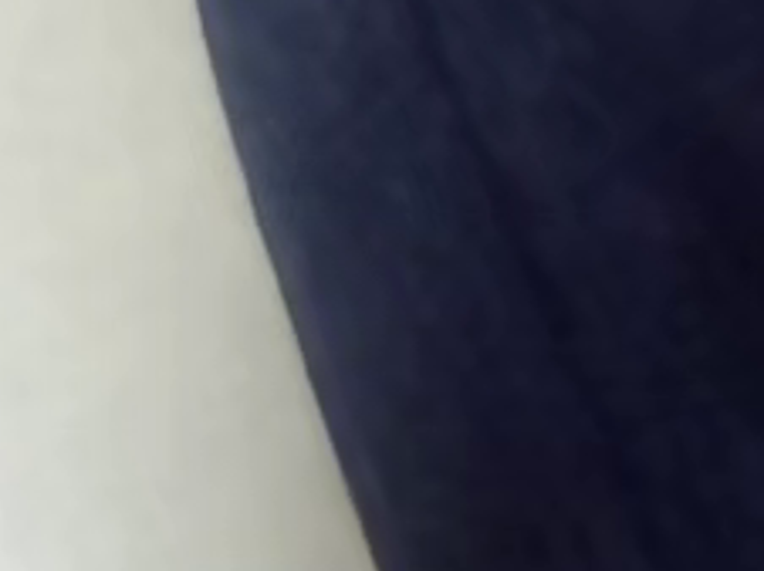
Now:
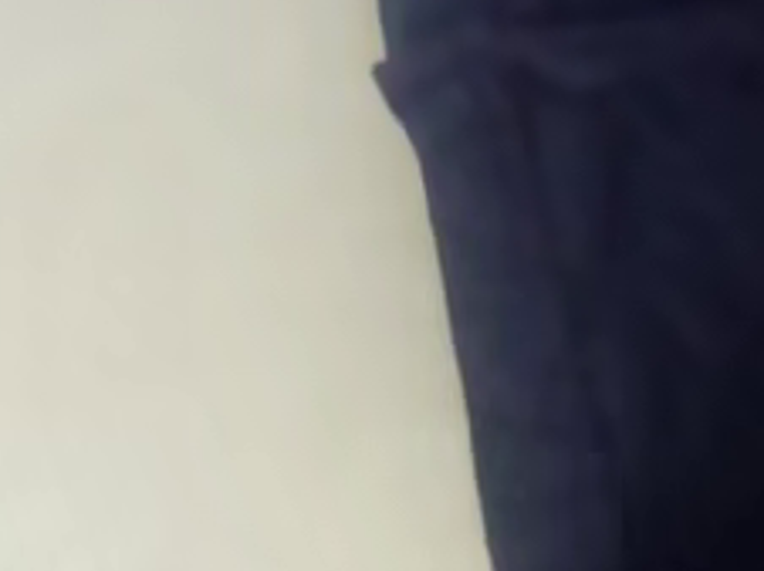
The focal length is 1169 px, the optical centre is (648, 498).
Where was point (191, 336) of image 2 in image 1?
out of view
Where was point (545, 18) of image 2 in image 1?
out of view
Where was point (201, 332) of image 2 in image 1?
out of view
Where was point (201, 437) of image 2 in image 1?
out of view
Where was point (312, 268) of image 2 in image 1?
out of view
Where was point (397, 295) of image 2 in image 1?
out of view
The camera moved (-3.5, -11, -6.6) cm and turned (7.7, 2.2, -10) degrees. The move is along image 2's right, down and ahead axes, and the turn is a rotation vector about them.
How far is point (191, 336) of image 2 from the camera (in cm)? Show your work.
In image 1: out of view, so can't triangulate
Estimated depth ~ 23.8 cm
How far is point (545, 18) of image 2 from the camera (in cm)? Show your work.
In image 1: out of view, so can't triangulate
Estimated depth ~ 27.2 cm
